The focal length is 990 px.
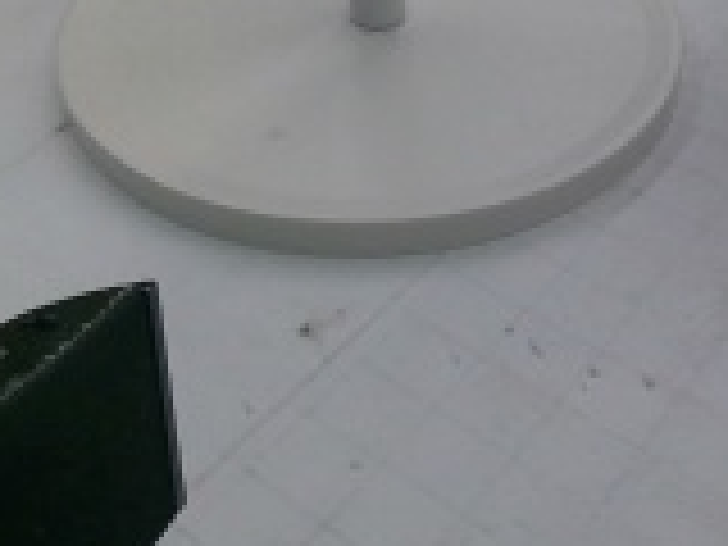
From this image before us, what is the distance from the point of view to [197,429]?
0.810 ft

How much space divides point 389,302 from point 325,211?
0.032 m

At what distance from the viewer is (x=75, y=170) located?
1.040ft

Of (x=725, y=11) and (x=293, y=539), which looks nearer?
(x=293, y=539)

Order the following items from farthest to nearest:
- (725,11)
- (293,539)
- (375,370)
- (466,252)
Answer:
(725,11) > (466,252) > (375,370) > (293,539)

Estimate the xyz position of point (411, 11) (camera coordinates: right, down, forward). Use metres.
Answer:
(0.018, -0.092, 0.350)

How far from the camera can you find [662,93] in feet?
1.022

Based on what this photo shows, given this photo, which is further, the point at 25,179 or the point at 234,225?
the point at 25,179

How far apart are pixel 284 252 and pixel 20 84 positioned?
4.82 inches

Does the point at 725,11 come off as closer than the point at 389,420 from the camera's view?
No

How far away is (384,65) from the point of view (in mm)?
328

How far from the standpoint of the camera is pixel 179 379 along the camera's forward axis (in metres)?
0.258

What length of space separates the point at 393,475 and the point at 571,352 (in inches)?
2.27

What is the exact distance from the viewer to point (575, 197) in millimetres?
290

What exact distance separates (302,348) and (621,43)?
0.524 ft

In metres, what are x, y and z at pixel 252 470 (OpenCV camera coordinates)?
(-0.025, 0.046, 0.238)

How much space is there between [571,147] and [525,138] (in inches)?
0.56

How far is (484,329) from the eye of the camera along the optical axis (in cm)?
26.1

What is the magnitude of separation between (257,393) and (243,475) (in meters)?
0.023

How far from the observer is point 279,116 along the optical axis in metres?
0.313

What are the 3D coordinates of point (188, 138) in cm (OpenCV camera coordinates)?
(-5.0, -4.0, 30.7)

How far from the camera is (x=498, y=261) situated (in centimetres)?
27.9

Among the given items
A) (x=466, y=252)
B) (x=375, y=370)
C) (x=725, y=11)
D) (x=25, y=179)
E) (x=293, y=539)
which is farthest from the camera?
(x=725, y=11)
